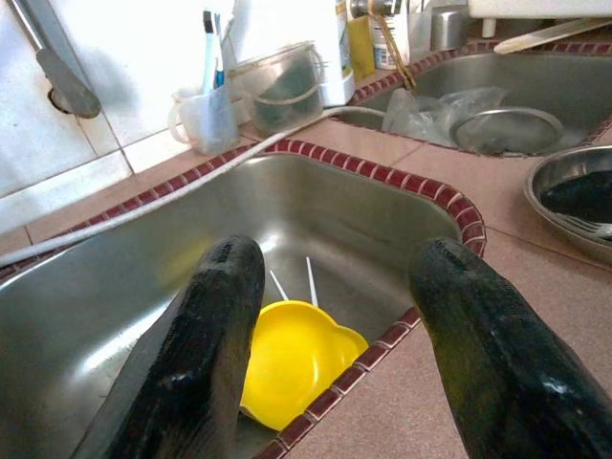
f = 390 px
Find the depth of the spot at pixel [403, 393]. About 0.202 m
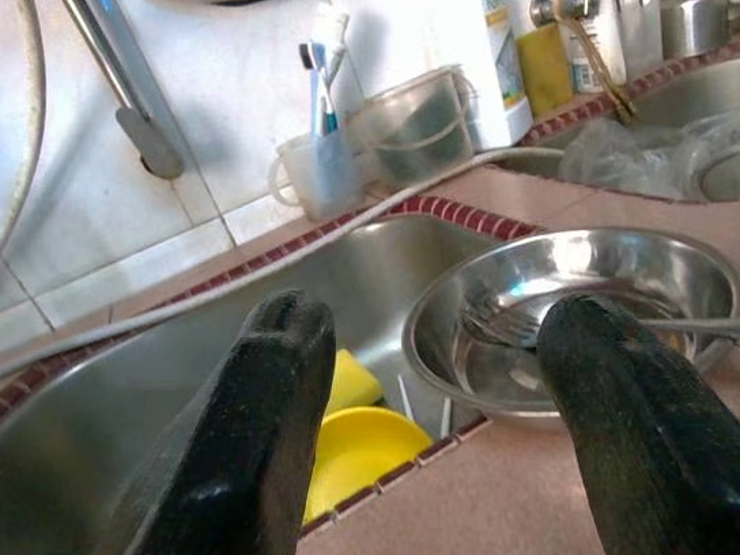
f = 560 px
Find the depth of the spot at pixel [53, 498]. About 0.420 m
